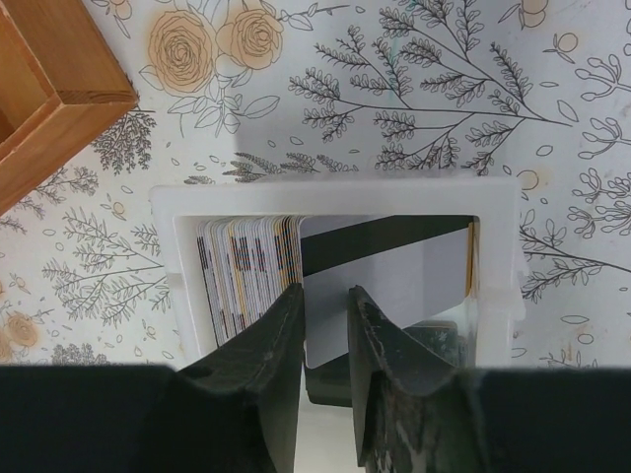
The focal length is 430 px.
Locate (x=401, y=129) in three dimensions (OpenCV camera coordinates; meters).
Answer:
(0.039, -0.048, 0.191)

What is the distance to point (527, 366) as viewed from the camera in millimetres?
208

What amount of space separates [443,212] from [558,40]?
0.092 metres

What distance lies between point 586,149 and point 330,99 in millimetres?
110

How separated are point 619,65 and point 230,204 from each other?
0.506ft

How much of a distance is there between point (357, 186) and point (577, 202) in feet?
0.352

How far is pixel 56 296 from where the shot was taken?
30.0 cm

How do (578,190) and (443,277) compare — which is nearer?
(443,277)

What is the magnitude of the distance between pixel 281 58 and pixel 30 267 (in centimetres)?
23.3

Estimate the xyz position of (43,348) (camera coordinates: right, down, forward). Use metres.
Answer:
(-0.204, 0.084, 0.324)

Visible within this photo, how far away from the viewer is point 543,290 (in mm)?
192

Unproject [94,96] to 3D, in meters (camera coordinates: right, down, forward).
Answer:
(-0.104, -0.066, 0.203)

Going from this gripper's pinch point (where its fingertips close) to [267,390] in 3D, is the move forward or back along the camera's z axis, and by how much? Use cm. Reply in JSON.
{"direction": "back", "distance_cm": 8.5}

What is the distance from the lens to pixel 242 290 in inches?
5.87

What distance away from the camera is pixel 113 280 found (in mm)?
277

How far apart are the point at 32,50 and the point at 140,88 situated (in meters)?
0.052

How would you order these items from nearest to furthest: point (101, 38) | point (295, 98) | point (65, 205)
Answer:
point (295, 98) → point (101, 38) → point (65, 205)

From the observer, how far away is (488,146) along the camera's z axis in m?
0.181

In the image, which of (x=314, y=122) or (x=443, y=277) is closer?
(x=443, y=277)

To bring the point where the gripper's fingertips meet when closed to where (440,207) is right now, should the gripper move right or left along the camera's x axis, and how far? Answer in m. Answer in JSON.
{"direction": "right", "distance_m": 0.035}

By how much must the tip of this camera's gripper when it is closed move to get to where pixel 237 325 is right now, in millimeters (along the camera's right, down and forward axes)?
(-32, 12, 6)

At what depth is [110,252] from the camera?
0.888 feet

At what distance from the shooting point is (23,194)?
273 mm

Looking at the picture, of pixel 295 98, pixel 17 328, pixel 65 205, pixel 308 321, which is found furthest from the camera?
pixel 17 328

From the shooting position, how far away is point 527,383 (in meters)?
0.032

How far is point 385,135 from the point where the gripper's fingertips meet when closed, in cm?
8.5

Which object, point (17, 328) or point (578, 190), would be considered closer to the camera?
point (578, 190)
